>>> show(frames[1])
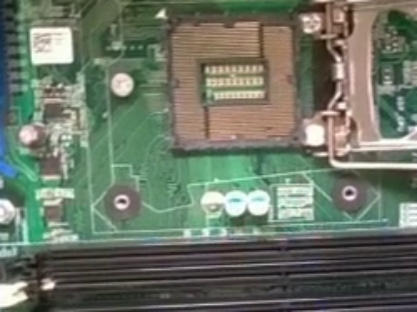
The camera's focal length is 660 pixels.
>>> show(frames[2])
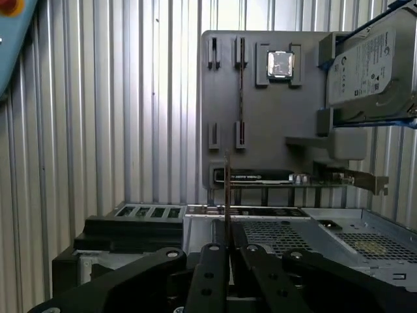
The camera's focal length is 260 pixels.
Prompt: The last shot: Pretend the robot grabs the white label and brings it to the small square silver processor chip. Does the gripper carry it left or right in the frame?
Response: left

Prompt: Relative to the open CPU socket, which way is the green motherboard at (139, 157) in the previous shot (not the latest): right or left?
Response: left

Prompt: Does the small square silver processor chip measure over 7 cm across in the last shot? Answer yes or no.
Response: No.

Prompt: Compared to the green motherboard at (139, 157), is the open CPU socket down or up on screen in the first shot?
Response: up

